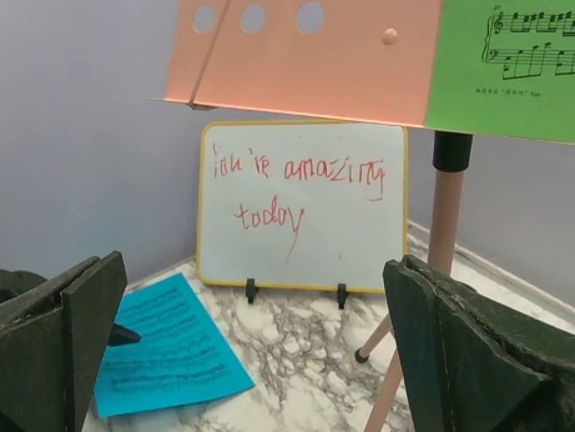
<question>what depth is the spot at pixel (55, 190) at</question>
<answer>0.775m.</answer>
<question>The spot at pixel (252, 332) from the spot at pixel (162, 49), distance?</question>
<answer>0.478m.</answer>
<question>Is the camera closer to the spot at pixel (162, 49) than to the spot at pixel (90, 420)? Yes or no?</question>
<answer>No.</answer>
<question>Looking at this photo, what's the depth of the spot at pixel (425, 171)?</question>
<answer>0.923m.</answer>
<question>I want to know how far the spot at pixel (252, 332) is from the camera.</question>
<answer>0.764m.</answer>
<question>What's the camera's distance to the spot at pixel (424, 289)?</question>
<answer>0.114m.</answer>
<question>How far is it from the spot at pixel (90, 420) over to the spot at pixel (263, 45)?</question>
<answer>0.569m.</answer>
<question>Need depth of the spot at pixel (263, 45) from the camera.</question>
<answer>0.314m.</answer>
